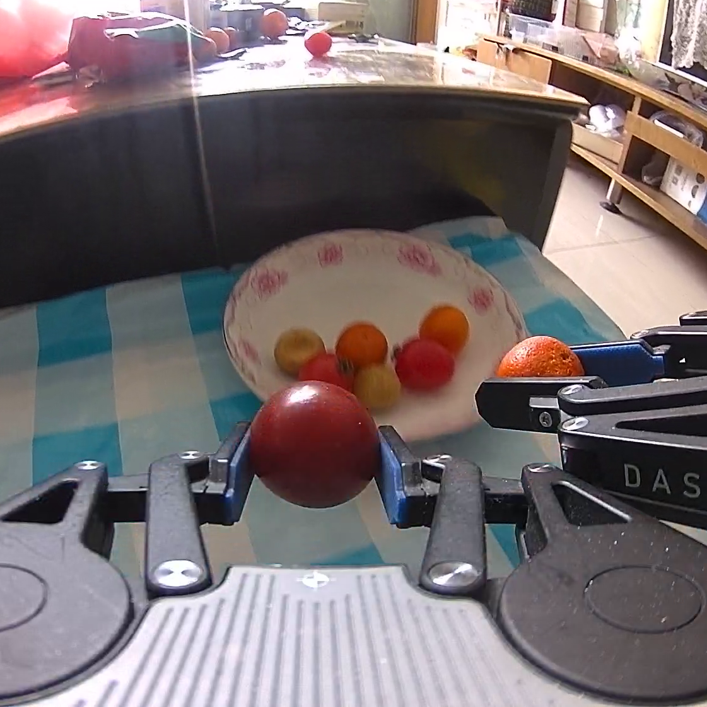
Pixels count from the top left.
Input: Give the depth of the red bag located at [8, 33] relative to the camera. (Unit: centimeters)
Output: Along the camera's viewing axis, the red bag located at [8, 33] is 40.5cm out.
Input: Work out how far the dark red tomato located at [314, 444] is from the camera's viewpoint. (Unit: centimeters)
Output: From where the picture was taken, the dark red tomato located at [314, 444] is about 12.1cm away.
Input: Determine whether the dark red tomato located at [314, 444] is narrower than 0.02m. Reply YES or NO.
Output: NO
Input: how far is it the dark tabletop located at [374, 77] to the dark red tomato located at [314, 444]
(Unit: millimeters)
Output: A straight line from the dark tabletop located at [374, 77] to the dark red tomato located at [314, 444] would be 271mm long.
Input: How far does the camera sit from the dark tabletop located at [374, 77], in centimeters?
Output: Seen from the camera, the dark tabletop located at [374, 77] lies at a depth of 29.4cm.
